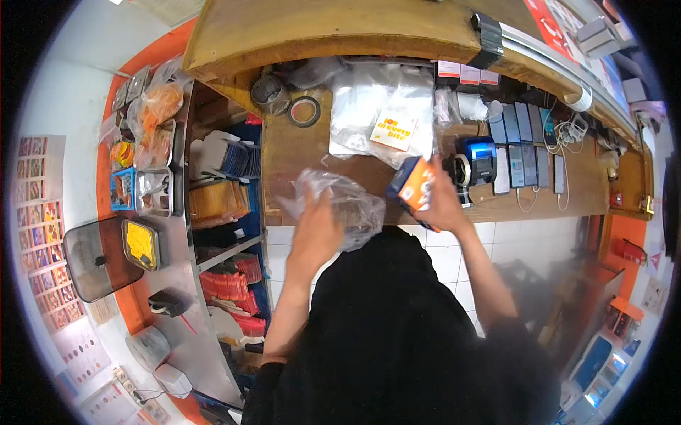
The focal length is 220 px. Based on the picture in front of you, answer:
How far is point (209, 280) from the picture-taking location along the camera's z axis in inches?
44.44

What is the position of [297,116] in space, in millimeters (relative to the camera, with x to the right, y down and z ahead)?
(-155, -289, 641)

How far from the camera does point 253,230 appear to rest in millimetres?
1460

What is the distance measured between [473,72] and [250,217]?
1500 millimetres

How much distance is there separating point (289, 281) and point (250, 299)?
4.503 feet

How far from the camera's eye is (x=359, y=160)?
667 millimetres

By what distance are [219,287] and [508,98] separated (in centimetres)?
177.5

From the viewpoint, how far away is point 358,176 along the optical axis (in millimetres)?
678

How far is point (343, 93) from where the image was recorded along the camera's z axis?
593mm

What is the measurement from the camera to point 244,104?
1.694 ft

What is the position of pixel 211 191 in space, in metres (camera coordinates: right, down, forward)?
(-0.787, -0.089, 1.104)

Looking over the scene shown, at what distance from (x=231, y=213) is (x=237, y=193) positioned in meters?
0.156

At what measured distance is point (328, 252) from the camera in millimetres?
338

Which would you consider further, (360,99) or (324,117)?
(324,117)

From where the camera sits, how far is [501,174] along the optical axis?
0.630 m

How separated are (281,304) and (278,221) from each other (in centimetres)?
40.6

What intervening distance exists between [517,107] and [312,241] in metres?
0.895

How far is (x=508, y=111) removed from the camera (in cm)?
60.1

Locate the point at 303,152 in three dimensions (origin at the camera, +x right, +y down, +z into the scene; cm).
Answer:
(-13.4, -17.2, 67.0)
